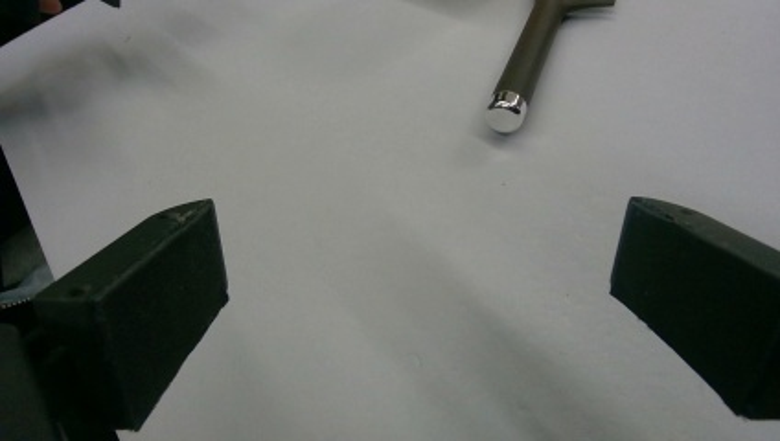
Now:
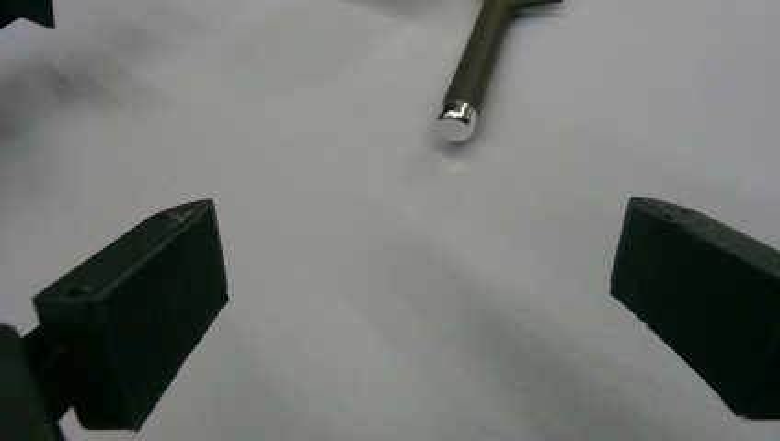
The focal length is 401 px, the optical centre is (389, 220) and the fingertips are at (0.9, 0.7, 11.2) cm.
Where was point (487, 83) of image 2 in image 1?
[538, 77]
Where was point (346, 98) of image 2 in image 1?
[395, 87]
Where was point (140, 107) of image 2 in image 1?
[192, 88]
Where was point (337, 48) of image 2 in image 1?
[387, 41]
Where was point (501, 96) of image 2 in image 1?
[550, 91]
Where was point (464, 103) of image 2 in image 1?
[515, 94]
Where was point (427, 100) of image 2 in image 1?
[476, 92]
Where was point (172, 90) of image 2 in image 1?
[223, 74]
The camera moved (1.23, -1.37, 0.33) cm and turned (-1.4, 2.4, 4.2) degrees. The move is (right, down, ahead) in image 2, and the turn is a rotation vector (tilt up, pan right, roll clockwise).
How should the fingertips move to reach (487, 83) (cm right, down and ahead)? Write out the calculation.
In image 1: (538, 77)
Lens distortion: small
With the camera's turn undone = (538, 77) rotated by (1.4, -2.4, -4.2) degrees = (509, 58)
Shift in y = 58 - 83 = -25 px
Pixels from centre = 58 - 220 = -162 px
Depth = (focal length * move down - pixels from centre * move ahead) / shift = (401 * (-1.37) - (-162) * 0.33) / (-25) = (-549.37 - (-53.46)) / (-25) = -495.91 / (-25) = 19.8 cm
Right of the camera = (x - centre x) * depth / focal length = (487 - 389) * 19.8 / 401 = 4.8 cm
Down from the camera = (y - centre y) * depth / focal length = (83 - 220) * 19.8 / 401 = -6.8 cm
Offset = (right, down, depth) - fingertips = (4.8, -6.8, 19.8) - (0.9, 0.7, 11.2) = (3.9, -7.5, 8.6) cm
If I closed now, would that point be between the fingertips? no
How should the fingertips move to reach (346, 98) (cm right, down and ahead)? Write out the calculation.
In image 1: (395, 87)
Lens distortion: small
With the camera's turn undone = (395, 87) rotated by (1.4, -2.4, -4.2) degrees = (368, 76)
Shift in x = 368 - 346 = 22 px
Pixels from centre = 368 - 389 = -21 px
Depth = (focal length * move right - pixels from centre * move ahead) / shift = (401 * 1.23 - (-21) * 0.33) / 22 = (493.23 - (-6.93)) / 22 = 500.16 / 22 = 22.7 cm
Right of the camera = (x - centre x) * depth / focal length = (346 - 389) * 22.7 / 401 = -2.4 cm
Down from the camera = (y - centre y) * depth / focal length = (98 - 220) * 22.7 / 401 = -6.9 cm
Offset = (right, down, depth) - fingertips = (-2.4, -6.9, 22.7) - (0.9, 0.7, 11.2) = (-3.3, -7.6, 11.5) cm
If I closed now, would that point be between the fingertips? no
